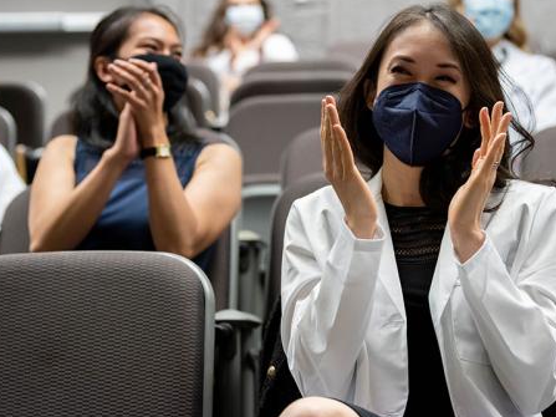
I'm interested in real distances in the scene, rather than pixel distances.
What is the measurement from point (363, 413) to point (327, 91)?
343 centimetres

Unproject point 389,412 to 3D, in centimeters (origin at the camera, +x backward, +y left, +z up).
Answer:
(-251, -19, -34)

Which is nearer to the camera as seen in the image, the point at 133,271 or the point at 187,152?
the point at 133,271

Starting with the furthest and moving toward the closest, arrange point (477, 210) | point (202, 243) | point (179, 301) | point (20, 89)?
point (20, 89), point (202, 243), point (179, 301), point (477, 210)

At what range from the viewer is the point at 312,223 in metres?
2.71

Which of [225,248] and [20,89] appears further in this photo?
[20,89]

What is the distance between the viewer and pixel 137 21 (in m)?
3.80

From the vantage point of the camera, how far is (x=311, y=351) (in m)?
2.52

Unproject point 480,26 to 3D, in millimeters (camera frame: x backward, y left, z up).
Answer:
(-5224, -711, 637)

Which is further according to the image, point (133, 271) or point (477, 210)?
point (133, 271)

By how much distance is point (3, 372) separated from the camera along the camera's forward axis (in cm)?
297

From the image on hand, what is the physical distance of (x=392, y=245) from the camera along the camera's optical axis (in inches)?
106

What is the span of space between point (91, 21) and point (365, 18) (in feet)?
5.33

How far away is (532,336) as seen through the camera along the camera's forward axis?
2403 mm

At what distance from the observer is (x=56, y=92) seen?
8834 millimetres

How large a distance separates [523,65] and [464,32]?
246cm

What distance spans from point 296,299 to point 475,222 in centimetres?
37

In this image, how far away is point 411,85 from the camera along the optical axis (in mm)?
2712

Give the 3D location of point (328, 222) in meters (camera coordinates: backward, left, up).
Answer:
(-2.70, -0.09, -0.02)

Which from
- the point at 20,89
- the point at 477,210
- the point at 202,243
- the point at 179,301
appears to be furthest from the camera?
the point at 20,89

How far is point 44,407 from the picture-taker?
2929 mm

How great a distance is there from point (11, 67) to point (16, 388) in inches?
239

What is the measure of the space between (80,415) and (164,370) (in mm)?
191
